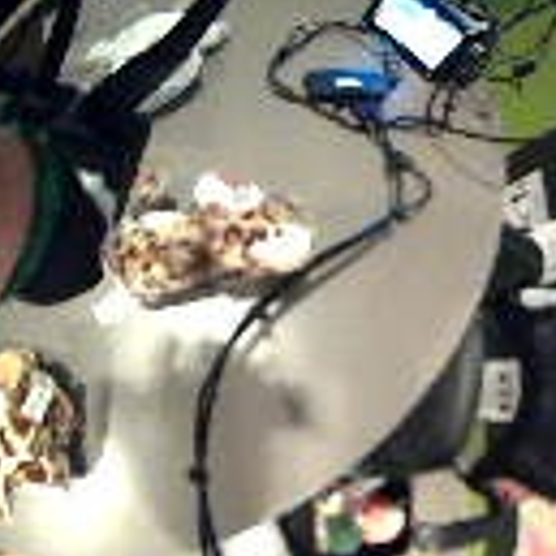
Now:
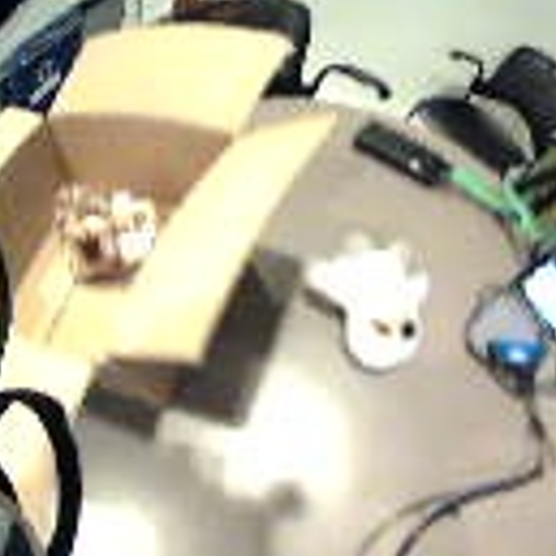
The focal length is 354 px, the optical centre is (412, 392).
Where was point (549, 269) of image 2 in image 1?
out of view
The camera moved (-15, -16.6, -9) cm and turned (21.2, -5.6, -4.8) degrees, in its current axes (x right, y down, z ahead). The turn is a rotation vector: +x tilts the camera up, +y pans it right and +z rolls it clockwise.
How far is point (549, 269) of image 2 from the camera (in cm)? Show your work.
Same point in image 1: out of view, so can't triangulate
Depth by eye ≈ 44.8 cm
